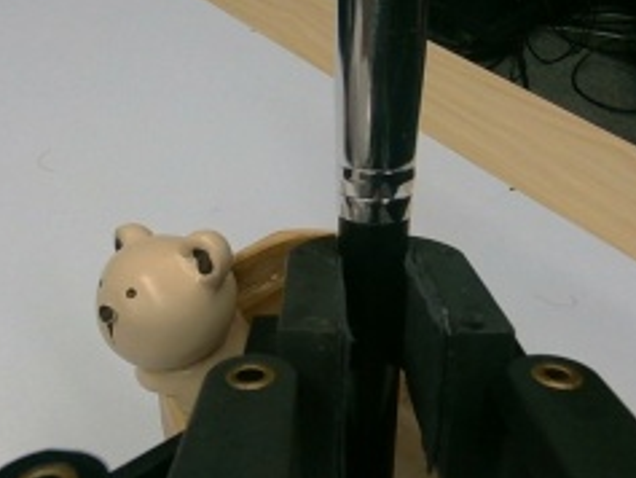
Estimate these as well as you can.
> Can you see the brush? (Y/N)
Y
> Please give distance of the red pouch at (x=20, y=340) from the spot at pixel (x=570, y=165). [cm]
no red pouch in view
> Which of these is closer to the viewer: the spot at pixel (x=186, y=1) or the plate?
no plate in view
